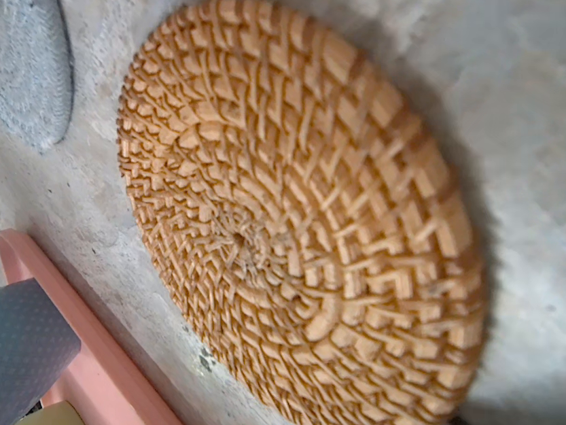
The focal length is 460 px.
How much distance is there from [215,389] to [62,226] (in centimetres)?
11.4

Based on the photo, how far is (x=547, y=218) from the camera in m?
0.075

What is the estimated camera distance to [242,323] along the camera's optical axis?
131mm

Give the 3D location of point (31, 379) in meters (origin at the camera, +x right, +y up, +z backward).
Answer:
(-0.144, -0.089, -0.245)

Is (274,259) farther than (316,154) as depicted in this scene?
Yes

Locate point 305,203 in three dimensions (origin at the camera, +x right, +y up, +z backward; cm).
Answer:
(0.4, 0.2, -9.7)

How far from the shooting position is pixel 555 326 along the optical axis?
0.267 feet

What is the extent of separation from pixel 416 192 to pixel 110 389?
0.250 m

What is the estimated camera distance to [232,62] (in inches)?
3.70

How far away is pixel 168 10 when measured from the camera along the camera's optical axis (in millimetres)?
106

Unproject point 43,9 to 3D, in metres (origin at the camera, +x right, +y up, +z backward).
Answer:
(-0.077, 0.061, -0.133)

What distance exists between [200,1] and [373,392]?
89mm

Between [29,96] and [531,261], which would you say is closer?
[531,261]

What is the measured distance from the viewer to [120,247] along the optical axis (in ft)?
0.599

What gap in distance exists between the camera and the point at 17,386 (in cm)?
23.6

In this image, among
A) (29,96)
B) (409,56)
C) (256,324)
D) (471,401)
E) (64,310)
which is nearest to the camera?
(409,56)

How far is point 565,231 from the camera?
7.4 centimetres

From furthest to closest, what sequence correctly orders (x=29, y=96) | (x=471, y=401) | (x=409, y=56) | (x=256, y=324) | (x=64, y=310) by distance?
(x=64, y=310) → (x=29, y=96) → (x=256, y=324) → (x=471, y=401) → (x=409, y=56)

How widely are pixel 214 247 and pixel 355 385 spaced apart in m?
0.046

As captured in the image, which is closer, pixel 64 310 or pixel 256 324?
pixel 256 324

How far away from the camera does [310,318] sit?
0.368ft

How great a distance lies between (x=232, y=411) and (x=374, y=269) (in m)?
0.105

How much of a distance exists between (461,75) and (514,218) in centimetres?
2.2
